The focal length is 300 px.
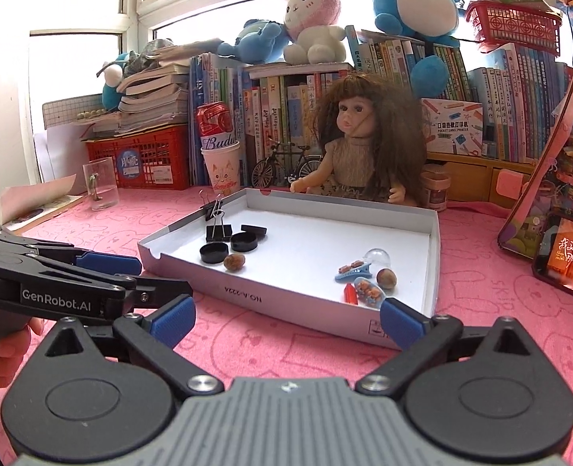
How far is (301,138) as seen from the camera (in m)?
0.590

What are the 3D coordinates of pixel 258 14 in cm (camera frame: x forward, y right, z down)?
(65.8, -7.9, -60.4)

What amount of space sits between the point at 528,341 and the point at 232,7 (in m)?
0.954

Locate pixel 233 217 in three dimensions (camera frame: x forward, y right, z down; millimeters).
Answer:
(455, -82, -24)

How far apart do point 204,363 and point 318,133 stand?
0.422 m

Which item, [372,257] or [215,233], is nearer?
[372,257]

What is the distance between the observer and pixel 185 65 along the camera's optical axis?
0.570m

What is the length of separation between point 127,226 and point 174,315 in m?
0.418

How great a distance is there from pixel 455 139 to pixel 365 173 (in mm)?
189

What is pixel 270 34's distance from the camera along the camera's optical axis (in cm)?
52.7

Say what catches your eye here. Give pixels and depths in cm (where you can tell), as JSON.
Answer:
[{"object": "tray", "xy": [294, 297], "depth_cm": 22.3}, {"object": "glass", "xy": [101, 184]}]

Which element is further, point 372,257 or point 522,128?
point 522,128

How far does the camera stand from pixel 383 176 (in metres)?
0.428

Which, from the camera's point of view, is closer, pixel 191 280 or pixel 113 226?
pixel 191 280

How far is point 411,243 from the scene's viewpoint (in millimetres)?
352

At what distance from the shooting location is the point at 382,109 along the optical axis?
388mm

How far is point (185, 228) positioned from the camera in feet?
1.226

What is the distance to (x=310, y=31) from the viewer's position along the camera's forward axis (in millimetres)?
530
